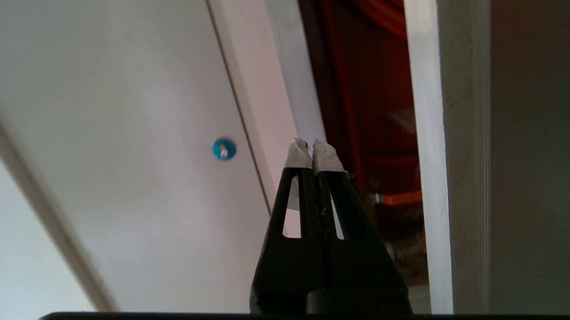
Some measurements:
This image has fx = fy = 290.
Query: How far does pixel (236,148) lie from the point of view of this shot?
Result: 61.2 cm
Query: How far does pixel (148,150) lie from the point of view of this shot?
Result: 62.1 cm
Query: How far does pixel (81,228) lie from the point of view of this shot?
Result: 69.1 cm
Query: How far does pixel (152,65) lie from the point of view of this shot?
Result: 55.9 cm
